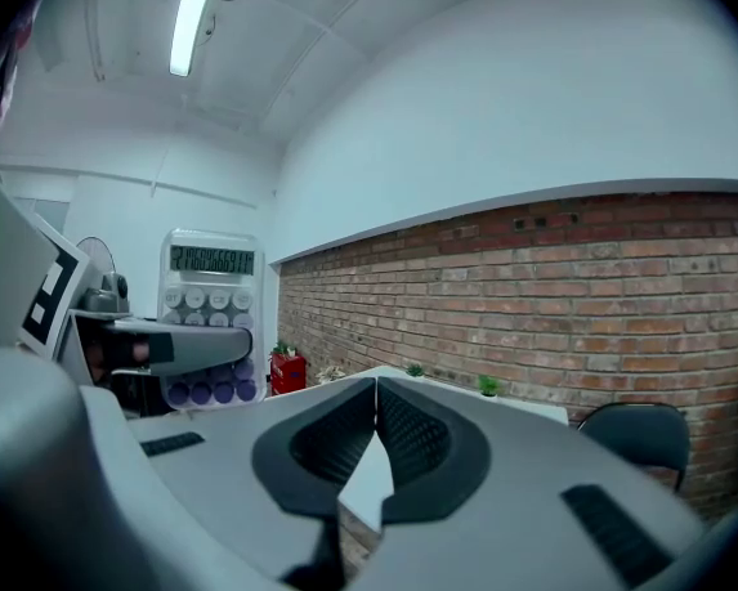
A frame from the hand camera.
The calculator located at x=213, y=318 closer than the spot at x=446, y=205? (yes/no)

yes

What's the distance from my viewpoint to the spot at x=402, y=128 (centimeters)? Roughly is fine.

around 74cm

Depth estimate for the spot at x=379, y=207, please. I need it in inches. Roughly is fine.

around 33in

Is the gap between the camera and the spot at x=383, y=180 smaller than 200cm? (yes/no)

yes

